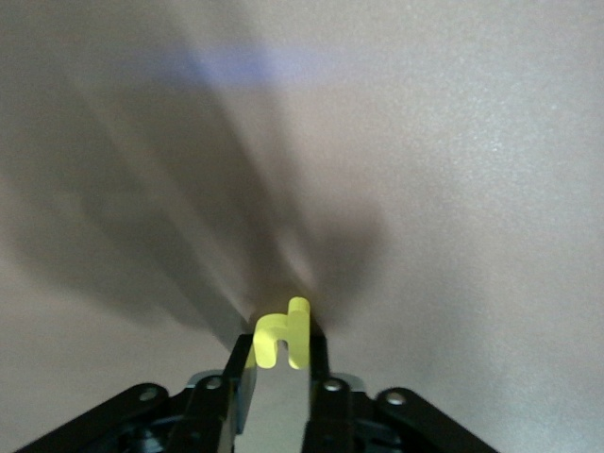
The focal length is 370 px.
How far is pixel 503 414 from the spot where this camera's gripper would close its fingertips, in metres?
0.108

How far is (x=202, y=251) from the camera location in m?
0.135

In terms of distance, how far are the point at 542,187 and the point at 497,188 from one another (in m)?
0.014

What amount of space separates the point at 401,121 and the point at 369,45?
0.023m

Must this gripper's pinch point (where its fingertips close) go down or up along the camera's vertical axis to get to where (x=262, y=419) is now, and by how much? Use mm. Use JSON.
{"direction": "down", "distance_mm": 33}

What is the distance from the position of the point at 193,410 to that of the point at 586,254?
13.8 centimetres

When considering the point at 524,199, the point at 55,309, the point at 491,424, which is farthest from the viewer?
the point at 491,424

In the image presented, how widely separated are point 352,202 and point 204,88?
5.7 centimetres

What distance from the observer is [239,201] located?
0.124m

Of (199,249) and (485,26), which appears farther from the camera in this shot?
(199,249)

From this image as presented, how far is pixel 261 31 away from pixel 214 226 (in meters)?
0.064

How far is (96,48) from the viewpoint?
10.2 centimetres

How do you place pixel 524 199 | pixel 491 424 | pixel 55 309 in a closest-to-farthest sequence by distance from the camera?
1. pixel 524 199
2. pixel 55 309
3. pixel 491 424

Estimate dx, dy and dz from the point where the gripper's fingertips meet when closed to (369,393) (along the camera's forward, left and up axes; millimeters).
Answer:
(5, -40, -14)

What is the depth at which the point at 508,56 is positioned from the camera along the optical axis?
0.097 m

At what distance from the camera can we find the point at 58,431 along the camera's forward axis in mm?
99

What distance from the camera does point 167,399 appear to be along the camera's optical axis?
4.55 inches

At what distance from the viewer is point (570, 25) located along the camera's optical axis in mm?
93

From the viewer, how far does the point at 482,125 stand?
0.106 m

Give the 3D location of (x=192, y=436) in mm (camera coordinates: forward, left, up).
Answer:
(90, 28, -51)

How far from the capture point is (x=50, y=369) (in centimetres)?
17.5

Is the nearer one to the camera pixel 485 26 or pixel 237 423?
pixel 485 26

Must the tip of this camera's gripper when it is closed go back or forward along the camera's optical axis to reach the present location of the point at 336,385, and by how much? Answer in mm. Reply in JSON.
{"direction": "back", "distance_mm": 45}

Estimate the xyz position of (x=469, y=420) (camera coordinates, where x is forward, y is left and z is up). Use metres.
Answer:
(0.176, -0.080, -0.092)

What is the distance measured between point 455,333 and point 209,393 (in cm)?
9.7

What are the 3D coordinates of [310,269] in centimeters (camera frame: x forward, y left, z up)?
(13.6, -0.2, -1.4)
